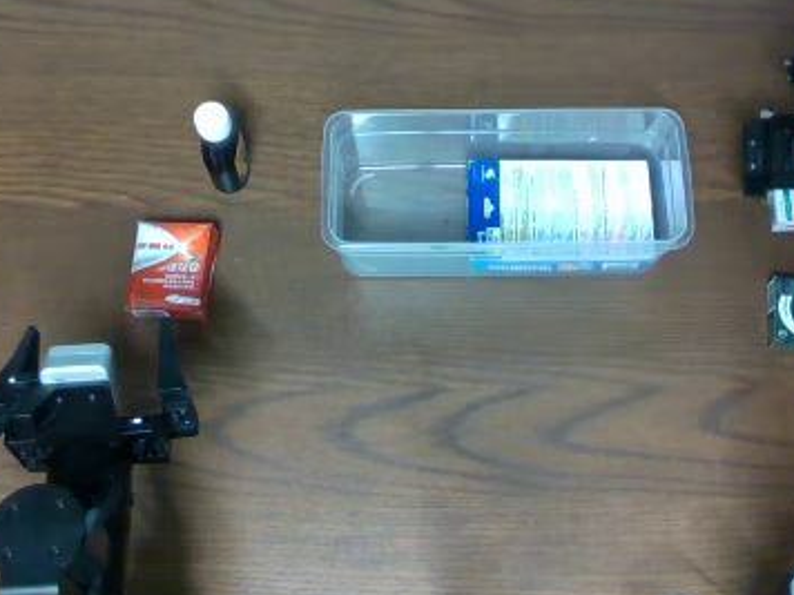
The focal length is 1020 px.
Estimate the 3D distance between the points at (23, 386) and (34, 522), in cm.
18.1
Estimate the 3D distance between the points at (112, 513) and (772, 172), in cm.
59.4
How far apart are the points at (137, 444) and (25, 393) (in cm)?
10.4
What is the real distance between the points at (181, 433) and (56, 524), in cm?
16.9
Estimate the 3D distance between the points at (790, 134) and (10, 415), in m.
0.658
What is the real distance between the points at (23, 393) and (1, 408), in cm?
5.8
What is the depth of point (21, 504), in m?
0.595
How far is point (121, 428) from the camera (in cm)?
68.9
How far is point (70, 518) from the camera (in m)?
0.590
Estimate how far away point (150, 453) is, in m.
0.725
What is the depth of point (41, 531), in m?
0.587
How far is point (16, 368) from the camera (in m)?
0.715
